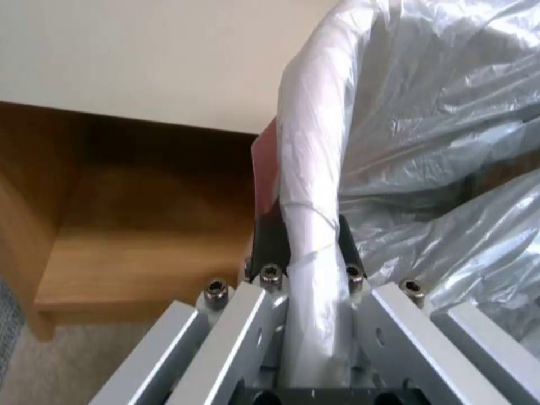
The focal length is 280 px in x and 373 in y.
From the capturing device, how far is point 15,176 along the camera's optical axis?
27.7 cm

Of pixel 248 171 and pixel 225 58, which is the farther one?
pixel 248 171

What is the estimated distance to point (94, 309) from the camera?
1.143ft

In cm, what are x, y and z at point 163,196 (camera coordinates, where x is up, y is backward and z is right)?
(0.8, -45.9, -17.9)

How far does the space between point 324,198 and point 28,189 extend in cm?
35.1

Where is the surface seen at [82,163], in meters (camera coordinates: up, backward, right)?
(0.048, -0.452, -0.313)

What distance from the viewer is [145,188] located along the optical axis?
1.502ft

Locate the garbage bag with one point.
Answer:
[428,140]

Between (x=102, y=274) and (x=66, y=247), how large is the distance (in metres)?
0.060

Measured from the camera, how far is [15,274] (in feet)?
0.955

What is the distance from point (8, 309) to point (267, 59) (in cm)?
43.0

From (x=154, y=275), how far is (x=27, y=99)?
0.804 ft

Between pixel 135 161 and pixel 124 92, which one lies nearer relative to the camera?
pixel 124 92

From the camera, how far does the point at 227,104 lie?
7.96 inches

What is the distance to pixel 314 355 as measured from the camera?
92 mm

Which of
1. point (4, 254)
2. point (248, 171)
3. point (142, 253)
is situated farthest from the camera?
point (248, 171)

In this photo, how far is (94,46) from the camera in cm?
16.6

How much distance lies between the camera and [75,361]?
36.4cm
